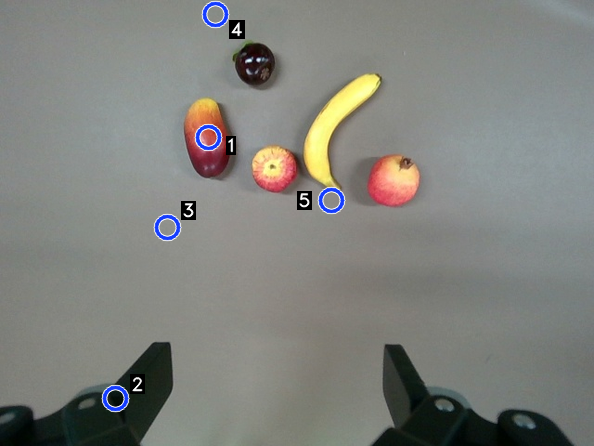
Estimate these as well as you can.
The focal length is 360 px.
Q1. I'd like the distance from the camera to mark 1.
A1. Around 54.1 cm.

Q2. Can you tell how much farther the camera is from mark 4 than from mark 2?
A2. Around 45.3 cm.

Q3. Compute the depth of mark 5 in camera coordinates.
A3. Around 60.4 cm.

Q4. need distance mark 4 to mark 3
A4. Around 35.5 cm.

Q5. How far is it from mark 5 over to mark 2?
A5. Around 51.3 cm.

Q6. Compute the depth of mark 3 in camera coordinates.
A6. Around 62.0 cm.

